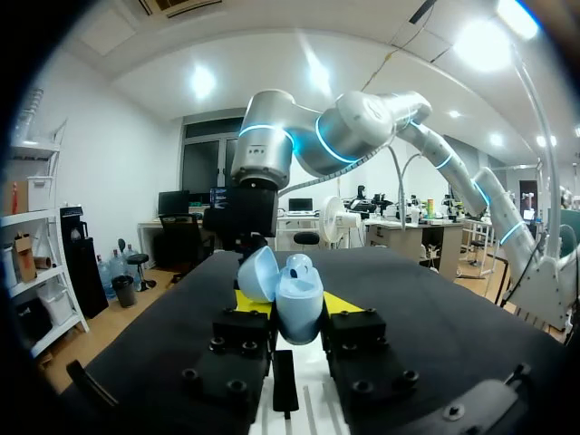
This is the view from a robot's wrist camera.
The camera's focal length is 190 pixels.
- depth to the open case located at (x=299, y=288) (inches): 3.7
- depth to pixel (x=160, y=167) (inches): 89.3
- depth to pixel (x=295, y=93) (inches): 88.1
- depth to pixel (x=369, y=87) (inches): 77.0
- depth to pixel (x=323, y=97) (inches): 91.7
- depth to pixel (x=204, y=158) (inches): 106.9
